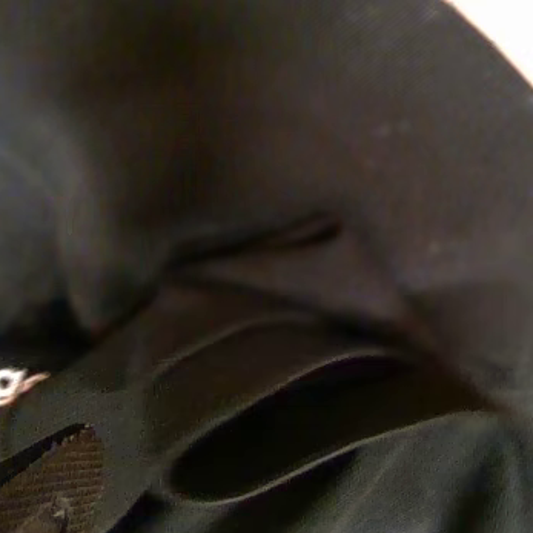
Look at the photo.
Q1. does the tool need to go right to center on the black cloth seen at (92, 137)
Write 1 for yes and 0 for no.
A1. 0

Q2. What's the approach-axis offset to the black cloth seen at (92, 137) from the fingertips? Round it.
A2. 0.06 m

